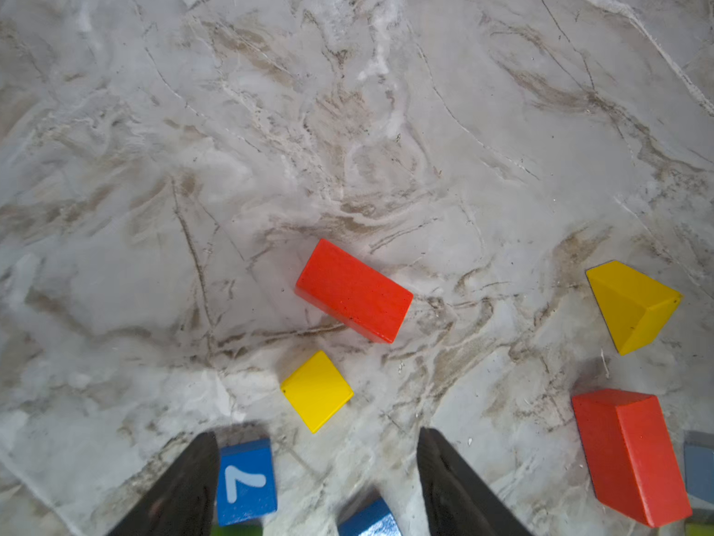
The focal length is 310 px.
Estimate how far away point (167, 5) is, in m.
0.217
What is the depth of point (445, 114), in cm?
23.1
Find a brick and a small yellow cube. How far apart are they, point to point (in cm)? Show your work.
Brick: pixel (357, 295), depth ≈ 17.0 cm
Small yellow cube: pixel (317, 391), depth ≈ 17.2 cm
Offset in the image plane ≈ 5.4 cm
Depth offset = 17.2 − 17.0 = 0.2 cm
Straight-line distance = √(offset in the image plane² + depth offset²) = √(5.4² + 0.2²) = 5.4 cm
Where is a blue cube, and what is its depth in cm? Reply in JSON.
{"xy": [247, 485], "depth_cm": 16.0}
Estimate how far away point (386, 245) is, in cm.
20.7
